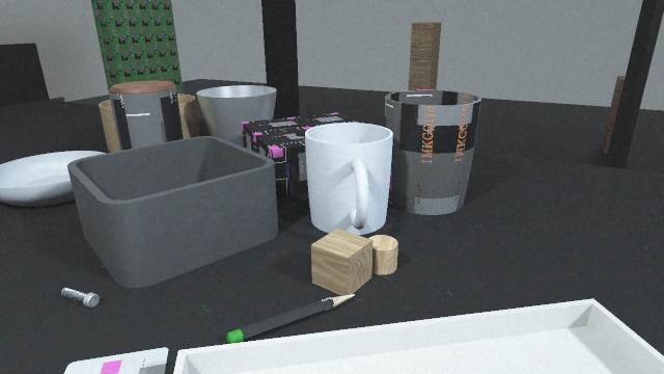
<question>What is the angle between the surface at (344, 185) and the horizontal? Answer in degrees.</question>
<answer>88</answer>
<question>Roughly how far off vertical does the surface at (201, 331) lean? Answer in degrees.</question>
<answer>90</answer>
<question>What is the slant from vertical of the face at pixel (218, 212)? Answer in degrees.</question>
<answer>0</answer>
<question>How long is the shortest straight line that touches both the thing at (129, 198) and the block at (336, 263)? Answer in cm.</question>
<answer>7.2</answer>
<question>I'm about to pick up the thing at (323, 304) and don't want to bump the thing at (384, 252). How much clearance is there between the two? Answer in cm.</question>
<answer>3.5</answer>
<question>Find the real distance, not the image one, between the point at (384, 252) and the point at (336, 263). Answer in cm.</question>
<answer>4.2</answer>
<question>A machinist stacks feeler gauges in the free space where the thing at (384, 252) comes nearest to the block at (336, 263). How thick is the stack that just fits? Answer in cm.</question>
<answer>0.5</answer>
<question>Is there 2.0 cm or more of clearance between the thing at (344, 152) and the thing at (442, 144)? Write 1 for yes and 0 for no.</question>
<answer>0</answer>
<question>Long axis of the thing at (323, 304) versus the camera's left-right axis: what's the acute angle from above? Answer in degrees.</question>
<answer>30</answer>
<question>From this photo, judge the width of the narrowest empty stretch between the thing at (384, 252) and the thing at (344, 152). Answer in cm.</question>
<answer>1.2</answer>
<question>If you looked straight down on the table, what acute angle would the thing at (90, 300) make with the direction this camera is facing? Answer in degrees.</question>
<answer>67</answer>
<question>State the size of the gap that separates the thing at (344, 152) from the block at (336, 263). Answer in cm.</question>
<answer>1.9</answer>
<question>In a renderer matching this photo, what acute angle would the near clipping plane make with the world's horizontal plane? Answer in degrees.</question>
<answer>69</answer>
